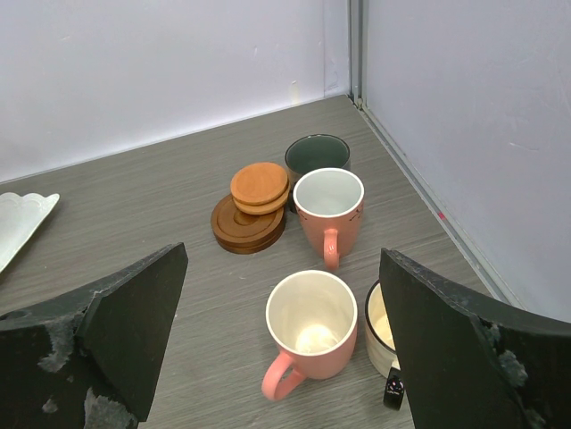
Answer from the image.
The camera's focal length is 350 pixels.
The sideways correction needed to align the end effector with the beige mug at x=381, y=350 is 9 centimeters to the right.
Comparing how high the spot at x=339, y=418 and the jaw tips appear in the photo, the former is lower.
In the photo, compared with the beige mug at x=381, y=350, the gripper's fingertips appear higher.
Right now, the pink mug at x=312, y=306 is 23 centimeters from the gripper tips.
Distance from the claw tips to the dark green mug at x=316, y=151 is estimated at 38 centimeters.
